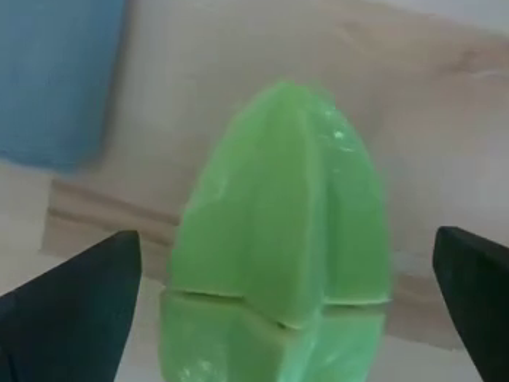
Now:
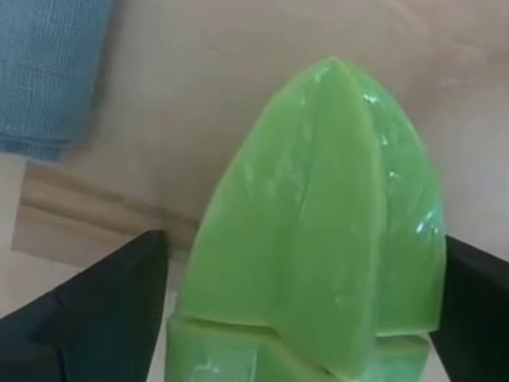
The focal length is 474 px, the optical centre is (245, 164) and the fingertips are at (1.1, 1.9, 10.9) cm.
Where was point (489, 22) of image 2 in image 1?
[427, 46]
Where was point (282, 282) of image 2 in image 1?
[250, 258]
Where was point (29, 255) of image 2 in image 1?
[54, 256]
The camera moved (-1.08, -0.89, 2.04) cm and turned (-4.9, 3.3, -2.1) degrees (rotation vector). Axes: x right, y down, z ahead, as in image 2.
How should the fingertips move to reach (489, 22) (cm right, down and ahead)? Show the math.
Match in image 1: (427, 46)
Lens distortion: small
With the camera's turn undone = (427, 46) rotated by (4.9, -3.3, 2.1) degrees = (405, 11)
Disparity in x = 405 - 489 = -84 px
Pixels from centre = 405 - 245 = 160 px
Depth = (focal length * move right - pixels from centre * move ahead) / disparity = (474 * (-1.08) - 160 * 2.04) / (-84) = (-511.92 - 326.4) / (-84) = -838.32 / (-84) = 10.0 cm
Right of the camera = (x - centre x) * depth / focal length = (489 - 245) * 10.0 / 474 = 5.1 cm
Down from the camera = (y - centre y) * depth / focal length = (22 - 164) * 10.0 / 474 = -3.0 cm
From the fingertips = (right, down, depth) - fingertips = (5.1, -3.0, 10.0) - (1.1, 1.9, 10.9) = (4.0, -4.9, -0.9) cm
Between the fingers? no
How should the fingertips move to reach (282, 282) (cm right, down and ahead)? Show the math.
Match in image 1: (250, 258)
Lens distortion: small
With the camera's turn undone = (250, 258) rotated by (4.9, -3.3, 2.1) degrees = (220, 216)
Disparity in y = 216 - 282 = -66 px
Pixels from centre = 216 - 164 = 52 px
Depth = (focal length * move down - pixels from centre * move ahead) / disparity = (474 * (-0.89) - 52 * 2.04) / (-66) = (-421.86 - 106.08) / (-66) = -527.94 / (-66) = 8.0 cm
Right of the camera = (x - centre x) * depth / focal length = (282 - 245) * 8.0 / 474 = 0.6 cm
Down from the camera = (y - centre y) * depth / focal length = (282 - 164) * 8.0 / 474 = 2.0 cm
From the fingertips = (right, down, depth) - fingertips = (0.6, 2.0, 8.0) - (1.1, 1.9, 10.9) = (-0.5, 0.1, -2.9) cm
Between the fingers? maybe
